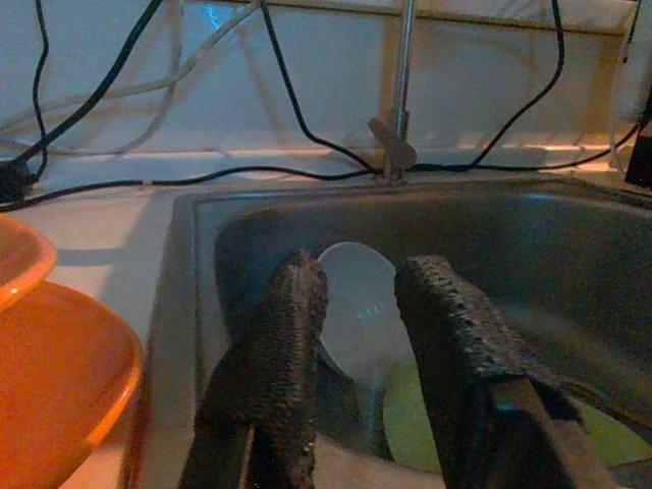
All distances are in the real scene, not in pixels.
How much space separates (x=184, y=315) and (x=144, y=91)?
0.323 m

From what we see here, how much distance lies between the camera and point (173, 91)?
444mm

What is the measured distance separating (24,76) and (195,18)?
0.172m

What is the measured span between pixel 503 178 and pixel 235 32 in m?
0.374

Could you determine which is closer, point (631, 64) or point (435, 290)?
point (435, 290)

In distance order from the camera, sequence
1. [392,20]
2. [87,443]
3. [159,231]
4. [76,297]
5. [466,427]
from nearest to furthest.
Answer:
[466,427] → [87,443] → [76,297] → [159,231] → [392,20]

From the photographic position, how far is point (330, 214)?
44.8cm

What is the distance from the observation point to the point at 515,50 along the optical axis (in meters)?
0.550

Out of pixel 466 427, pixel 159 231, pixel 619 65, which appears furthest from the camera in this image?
pixel 619 65

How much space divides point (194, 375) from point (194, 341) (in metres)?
0.026

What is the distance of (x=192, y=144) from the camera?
0.475 metres

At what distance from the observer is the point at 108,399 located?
5.32 inches

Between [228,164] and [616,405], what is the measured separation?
1.684ft

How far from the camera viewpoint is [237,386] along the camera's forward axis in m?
0.063

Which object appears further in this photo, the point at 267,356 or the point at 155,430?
the point at 155,430

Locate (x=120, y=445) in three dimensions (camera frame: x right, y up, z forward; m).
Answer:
(-0.070, -0.066, 0.136)

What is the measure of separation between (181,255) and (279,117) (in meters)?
0.262

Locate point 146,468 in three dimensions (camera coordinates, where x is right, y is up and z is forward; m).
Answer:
(-0.058, -0.069, 0.128)

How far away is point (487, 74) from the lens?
549 millimetres

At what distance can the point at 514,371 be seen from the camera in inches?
2.41

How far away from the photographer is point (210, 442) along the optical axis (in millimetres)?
59

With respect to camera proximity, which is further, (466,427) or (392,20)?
(392,20)

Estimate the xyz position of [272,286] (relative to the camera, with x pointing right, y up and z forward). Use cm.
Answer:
(-1.2, -0.8, 8.5)
